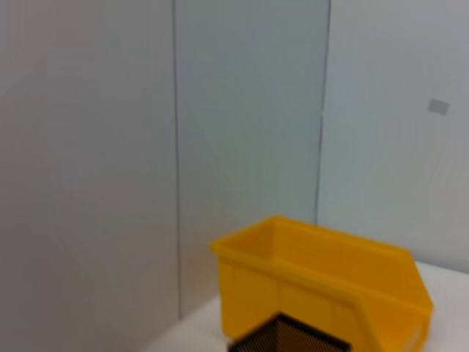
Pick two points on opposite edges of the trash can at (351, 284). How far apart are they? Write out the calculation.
True size ≈ 23.4 cm
Opposite edges: (219, 284), (423, 284)
Size in the image = 423 − 219 = 204 px
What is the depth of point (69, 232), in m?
0.43
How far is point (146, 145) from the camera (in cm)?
49.6
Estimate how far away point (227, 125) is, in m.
0.61
